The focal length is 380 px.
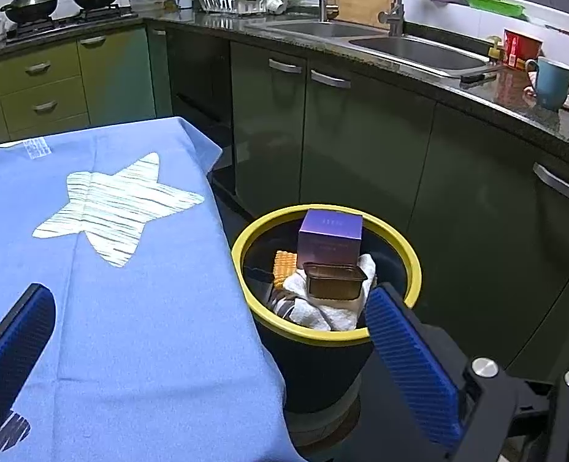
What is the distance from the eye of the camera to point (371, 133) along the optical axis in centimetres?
86.5

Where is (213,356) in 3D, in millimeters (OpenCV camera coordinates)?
(-53, 102, 287)

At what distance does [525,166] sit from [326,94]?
1.781 ft

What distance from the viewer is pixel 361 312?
42.8 centimetres

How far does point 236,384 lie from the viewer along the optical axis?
0.880ft

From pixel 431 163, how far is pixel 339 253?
0.42 metres

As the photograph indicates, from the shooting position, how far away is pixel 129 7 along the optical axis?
6.456 ft

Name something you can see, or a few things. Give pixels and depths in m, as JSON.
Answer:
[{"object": "purple box", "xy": [331, 236], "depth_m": 0.459}, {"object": "brown container", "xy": [333, 279], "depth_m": 0.413}, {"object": "yellow-rimmed trash bin", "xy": [335, 337], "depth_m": 0.363}]

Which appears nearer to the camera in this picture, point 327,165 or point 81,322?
point 81,322

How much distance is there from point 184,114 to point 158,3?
1.02 metres

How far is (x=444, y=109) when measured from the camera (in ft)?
2.23

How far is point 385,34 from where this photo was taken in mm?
1137

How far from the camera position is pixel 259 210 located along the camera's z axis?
1458 mm

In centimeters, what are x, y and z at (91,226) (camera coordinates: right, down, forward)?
(-22.5, -0.1, 40.1)

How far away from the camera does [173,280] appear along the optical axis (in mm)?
348

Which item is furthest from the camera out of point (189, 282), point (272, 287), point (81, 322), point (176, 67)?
point (176, 67)

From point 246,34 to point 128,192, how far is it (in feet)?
2.77

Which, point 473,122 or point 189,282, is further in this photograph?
point 473,122
